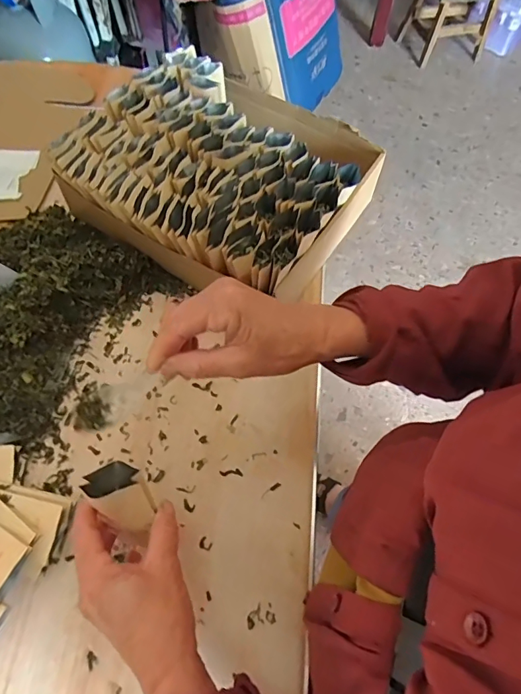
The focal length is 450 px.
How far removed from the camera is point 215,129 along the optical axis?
53.8 cm

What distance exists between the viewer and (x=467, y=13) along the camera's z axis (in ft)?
6.482

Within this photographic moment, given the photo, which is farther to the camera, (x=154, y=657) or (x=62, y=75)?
(x=62, y=75)

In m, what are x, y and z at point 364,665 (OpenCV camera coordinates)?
(0.061, 0.186, 0.266)

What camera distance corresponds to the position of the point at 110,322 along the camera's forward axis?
540 millimetres

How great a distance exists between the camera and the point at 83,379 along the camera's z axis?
0.508 metres

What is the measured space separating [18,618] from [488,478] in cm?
41.2

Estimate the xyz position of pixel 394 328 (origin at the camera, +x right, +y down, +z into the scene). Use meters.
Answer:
(0.095, -0.013, 0.323)

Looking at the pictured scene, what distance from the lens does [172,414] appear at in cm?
49.1

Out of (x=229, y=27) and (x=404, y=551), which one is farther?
(x=229, y=27)

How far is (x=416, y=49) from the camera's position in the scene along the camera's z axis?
6.581 feet

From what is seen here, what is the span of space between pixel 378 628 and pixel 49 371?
0.400 metres

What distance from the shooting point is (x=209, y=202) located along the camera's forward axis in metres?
0.491

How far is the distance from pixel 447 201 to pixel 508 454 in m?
1.645

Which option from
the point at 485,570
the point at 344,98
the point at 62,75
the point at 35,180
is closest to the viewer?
the point at 485,570

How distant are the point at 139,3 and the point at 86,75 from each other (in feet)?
3.099

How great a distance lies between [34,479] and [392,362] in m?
0.367

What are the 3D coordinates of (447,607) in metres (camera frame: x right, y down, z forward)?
(0.083, 0.116, 0.203)

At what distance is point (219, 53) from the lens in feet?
3.971

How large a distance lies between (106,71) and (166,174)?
387 mm

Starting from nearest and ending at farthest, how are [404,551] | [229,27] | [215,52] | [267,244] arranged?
[404,551]
[267,244]
[229,27]
[215,52]

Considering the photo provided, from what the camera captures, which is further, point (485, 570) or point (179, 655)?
point (179, 655)

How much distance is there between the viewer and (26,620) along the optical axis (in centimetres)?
40.1
